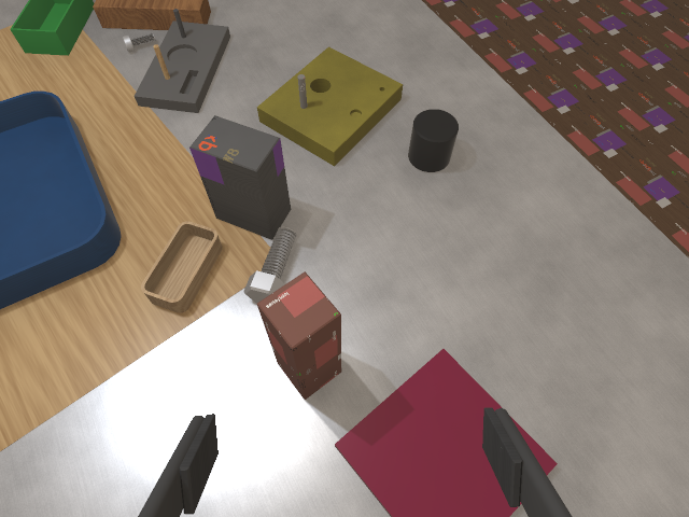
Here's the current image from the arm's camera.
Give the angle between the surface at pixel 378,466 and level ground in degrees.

roughly 0°

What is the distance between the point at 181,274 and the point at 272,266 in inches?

roughly 2.9 inches

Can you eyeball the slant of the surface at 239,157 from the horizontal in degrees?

roughly 2°

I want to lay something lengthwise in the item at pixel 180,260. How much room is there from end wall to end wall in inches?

roughly 2.4 inches

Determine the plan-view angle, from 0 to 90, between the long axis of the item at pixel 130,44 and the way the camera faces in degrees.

roughly 64°

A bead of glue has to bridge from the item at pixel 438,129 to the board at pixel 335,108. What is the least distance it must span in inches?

roughly 1.6 inches

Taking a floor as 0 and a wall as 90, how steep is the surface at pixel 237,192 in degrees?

roughly 90°

